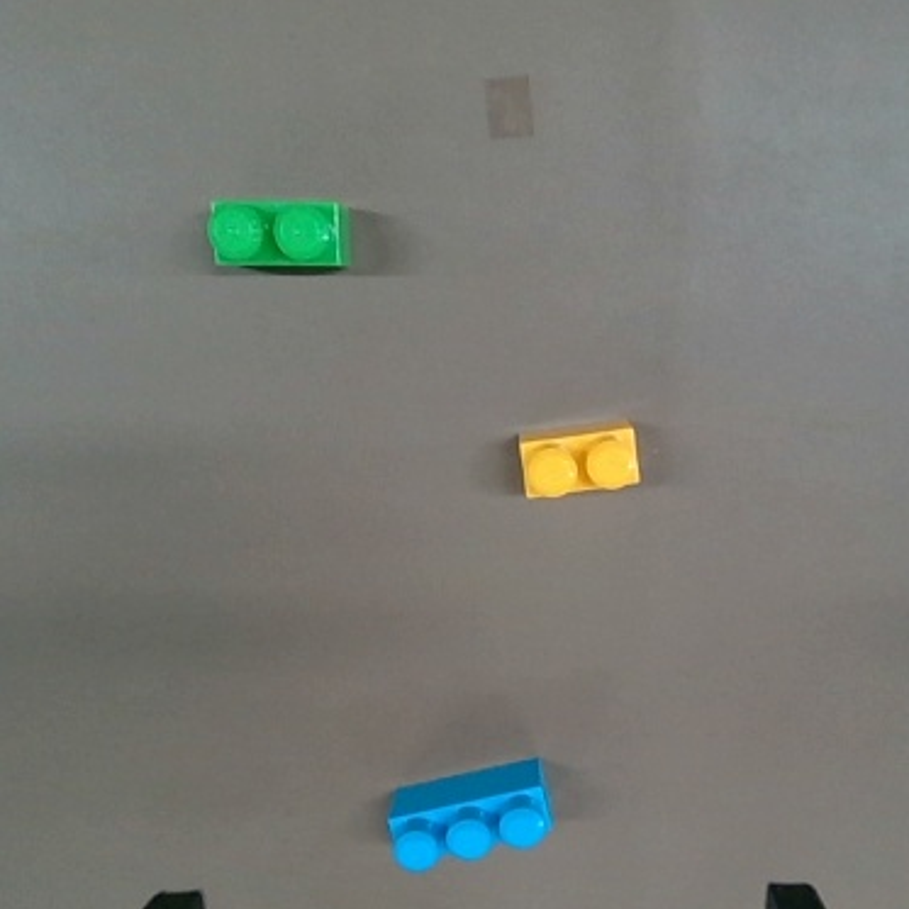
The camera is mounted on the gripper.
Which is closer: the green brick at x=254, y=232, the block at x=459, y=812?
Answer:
the green brick
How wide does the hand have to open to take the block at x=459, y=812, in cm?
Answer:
approximately 5.3 centimetres
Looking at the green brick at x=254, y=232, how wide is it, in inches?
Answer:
approximately 1.2 inches
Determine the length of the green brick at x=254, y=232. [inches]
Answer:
approximately 2.6 inches
